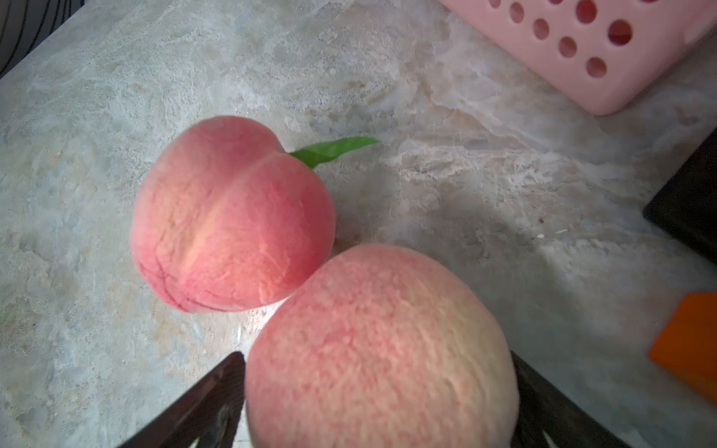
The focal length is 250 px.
(1) If I wanted my jaws lined up with the pink basket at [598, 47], how far would I slide sideways? No need to be exact.
Solution: right 9 cm
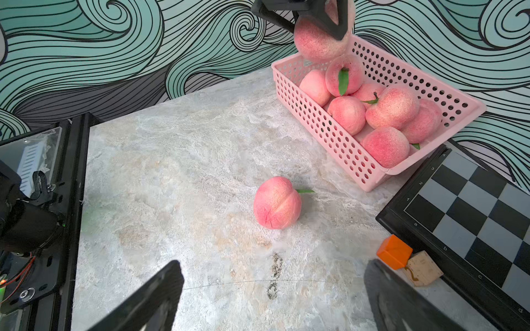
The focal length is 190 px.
(2) If I wanted my jaws lined up with the small orange cube at [394, 252], how far would I slide sideways? No need to be exact.
Solution: right 17 cm
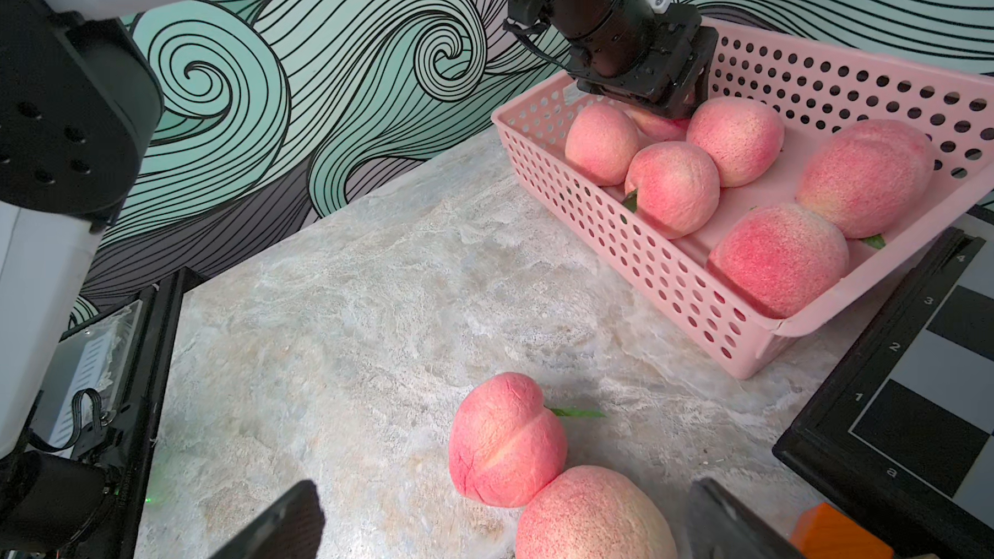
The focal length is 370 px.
(3) If I wanted my jaws lined up with the basket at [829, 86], how far would I slide sideways? No need to be exact.
Solution: right 30 cm
